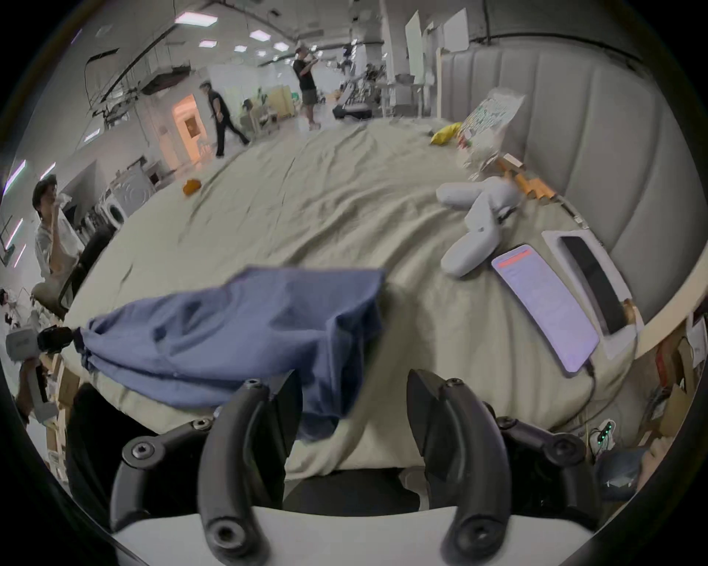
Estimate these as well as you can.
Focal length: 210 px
Distance from camera to the point at (446, 366): does it exceed 8.4 centimetres? Write 1 for yes and 0 for no.
1

Report the point-to-point distance between the point at (436, 289) and the point at (322, 142). (in cm) No need to be exact.
58 centimetres.

is the camera less than 10 centimetres away from the point at (397, 222)
Write 1 for yes and 0 for no.
0

